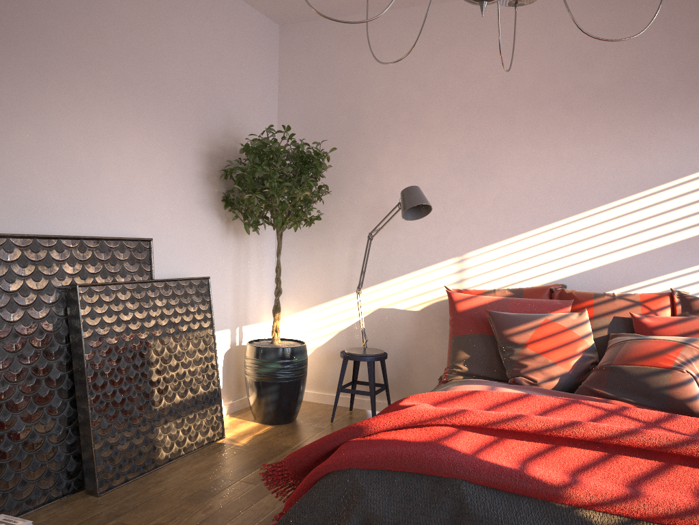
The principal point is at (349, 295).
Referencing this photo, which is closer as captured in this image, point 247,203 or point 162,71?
point 162,71

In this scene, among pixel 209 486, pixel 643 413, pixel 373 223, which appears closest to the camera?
pixel 643 413

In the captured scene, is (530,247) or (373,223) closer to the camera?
(530,247)

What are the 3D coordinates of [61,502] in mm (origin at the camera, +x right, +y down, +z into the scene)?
(-1346, 964, 2828)

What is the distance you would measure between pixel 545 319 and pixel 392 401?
4.93 feet

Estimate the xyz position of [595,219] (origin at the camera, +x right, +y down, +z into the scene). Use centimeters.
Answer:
(157, -49, 385)

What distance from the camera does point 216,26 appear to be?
3967mm

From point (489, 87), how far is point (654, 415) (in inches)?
101

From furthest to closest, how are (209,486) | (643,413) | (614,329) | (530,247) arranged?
(530,247) > (614,329) > (209,486) > (643,413)

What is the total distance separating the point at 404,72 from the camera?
14.1ft

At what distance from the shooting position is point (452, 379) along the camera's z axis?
344cm

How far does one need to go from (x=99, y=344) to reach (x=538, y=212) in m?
2.79

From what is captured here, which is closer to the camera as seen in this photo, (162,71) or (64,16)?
(64,16)

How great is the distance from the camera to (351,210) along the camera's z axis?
453cm

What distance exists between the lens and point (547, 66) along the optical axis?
3908mm

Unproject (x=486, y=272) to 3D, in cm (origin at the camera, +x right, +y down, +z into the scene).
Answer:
(94, -16, 415)

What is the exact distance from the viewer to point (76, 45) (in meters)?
2.98

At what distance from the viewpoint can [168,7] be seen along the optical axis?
3.55m

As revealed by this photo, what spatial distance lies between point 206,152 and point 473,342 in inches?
82.6

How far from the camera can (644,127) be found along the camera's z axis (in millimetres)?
3705

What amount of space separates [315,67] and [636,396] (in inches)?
127

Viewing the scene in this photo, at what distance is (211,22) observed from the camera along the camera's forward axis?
393 cm

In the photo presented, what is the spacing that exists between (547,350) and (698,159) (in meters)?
1.56
